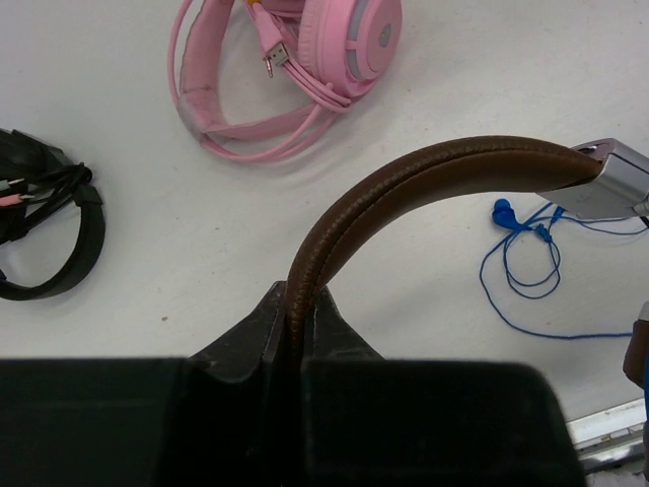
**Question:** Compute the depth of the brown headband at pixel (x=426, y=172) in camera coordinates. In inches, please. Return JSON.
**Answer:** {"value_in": 4.5}

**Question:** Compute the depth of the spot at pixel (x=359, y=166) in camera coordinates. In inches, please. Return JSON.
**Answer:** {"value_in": 13.9}

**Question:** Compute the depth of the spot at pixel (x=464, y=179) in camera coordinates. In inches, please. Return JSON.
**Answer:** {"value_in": 4.7}

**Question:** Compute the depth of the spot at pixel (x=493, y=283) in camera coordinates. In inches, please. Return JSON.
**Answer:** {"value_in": 12.4}

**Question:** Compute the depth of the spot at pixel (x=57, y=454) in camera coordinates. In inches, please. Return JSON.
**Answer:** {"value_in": 1.2}

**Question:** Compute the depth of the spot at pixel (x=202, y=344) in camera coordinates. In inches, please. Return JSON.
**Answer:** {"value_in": 15.1}

